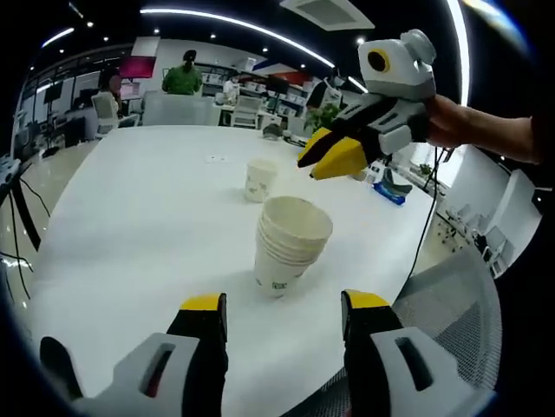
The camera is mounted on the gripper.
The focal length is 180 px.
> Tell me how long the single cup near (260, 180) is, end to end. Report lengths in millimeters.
I make the single cup near (260, 180) about 101 millimeters.
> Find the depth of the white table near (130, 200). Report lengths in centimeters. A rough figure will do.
28 centimeters, roughly.
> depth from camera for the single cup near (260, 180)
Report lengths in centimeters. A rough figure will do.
The camera is 37 centimeters from the single cup near (260, 180).
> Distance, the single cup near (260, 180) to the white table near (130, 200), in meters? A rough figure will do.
They're about 0.29 meters apart.
